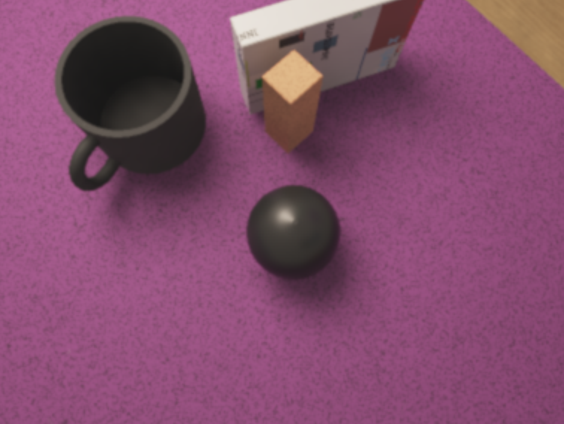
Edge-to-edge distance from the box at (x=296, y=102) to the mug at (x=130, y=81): 46 mm
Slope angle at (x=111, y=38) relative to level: 90°
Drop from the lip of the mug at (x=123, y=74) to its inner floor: 72 mm
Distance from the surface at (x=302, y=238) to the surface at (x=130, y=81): 198 mm
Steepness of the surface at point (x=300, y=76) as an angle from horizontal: 0°
